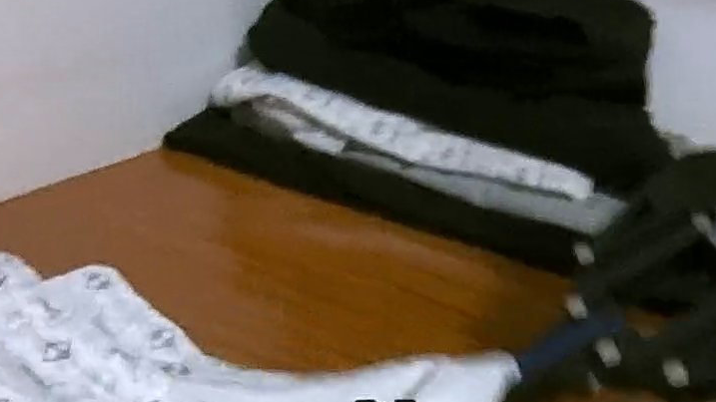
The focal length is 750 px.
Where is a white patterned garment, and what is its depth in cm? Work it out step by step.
Pixel: (323, 120)
Endpoints: (216, 84), (560, 197)
Span in pixels = √((560 − 216)² + (197 − 84)²) = 362 px
Real span ≈ 26.3 cm
Distance = focal length × real span / span in pixels = 750 × 26.3 / 362 = 54.5 cm
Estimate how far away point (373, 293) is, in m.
0.40
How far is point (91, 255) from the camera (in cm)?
36.7
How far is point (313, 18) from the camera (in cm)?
54.1
